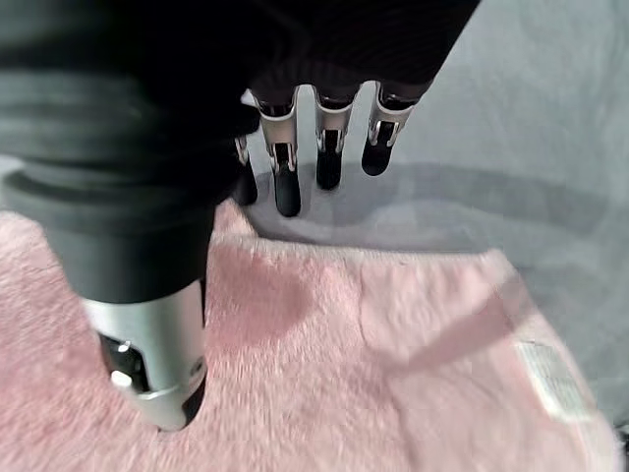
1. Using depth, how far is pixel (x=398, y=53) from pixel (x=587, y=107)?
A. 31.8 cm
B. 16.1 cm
A. 31.8 cm
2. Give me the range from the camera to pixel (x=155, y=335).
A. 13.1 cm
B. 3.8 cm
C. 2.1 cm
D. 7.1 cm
D. 7.1 cm
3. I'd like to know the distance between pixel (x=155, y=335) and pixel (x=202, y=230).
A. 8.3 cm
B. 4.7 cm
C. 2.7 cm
C. 2.7 cm
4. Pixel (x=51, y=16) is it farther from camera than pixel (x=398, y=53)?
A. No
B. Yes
A. No
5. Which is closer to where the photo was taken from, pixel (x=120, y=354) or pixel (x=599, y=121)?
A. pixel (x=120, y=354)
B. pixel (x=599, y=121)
A. pixel (x=120, y=354)
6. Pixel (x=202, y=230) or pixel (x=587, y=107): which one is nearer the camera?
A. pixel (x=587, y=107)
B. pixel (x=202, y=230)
B. pixel (x=202, y=230)
